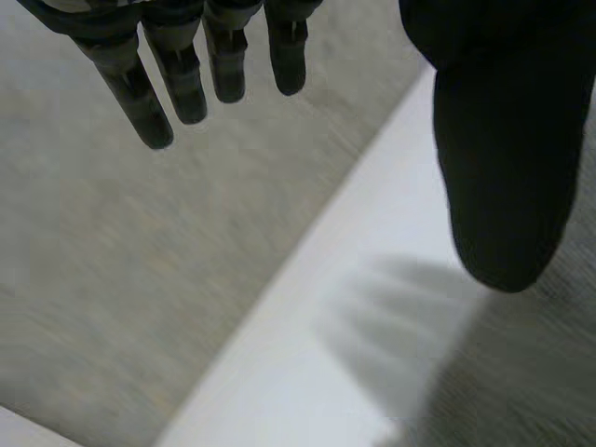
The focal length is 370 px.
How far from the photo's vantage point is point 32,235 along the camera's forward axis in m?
0.47

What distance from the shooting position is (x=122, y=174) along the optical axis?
493mm

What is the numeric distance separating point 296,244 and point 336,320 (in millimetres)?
247

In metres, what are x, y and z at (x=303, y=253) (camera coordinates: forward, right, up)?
(0.523, 0.006, -0.039)

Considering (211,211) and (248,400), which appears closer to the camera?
(248,400)

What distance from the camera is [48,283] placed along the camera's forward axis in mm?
475

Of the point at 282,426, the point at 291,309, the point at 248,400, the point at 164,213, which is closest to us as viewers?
the point at 282,426

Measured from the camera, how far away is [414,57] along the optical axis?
0.61 meters

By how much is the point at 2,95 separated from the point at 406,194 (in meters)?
0.50

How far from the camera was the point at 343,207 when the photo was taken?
0.50 m

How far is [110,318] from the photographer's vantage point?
0.50m

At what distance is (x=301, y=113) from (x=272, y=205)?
0.15 metres

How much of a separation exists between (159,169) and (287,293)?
24.5 centimetres

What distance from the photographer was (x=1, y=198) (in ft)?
1.50

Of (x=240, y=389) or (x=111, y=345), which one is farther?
(x=111, y=345)

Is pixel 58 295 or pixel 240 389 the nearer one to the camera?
pixel 240 389

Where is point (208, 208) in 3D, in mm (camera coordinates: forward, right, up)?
(526, -130, 27)

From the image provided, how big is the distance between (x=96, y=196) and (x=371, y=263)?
376 mm

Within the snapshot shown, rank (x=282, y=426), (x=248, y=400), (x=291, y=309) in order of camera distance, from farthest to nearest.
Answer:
(x=291, y=309) > (x=248, y=400) > (x=282, y=426)

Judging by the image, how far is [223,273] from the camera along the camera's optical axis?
1.756 feet

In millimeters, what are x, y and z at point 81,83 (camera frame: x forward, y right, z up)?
(475, -285, 188)

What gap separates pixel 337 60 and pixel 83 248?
461 millimetres

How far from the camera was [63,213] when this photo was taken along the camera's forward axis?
18.74 inches
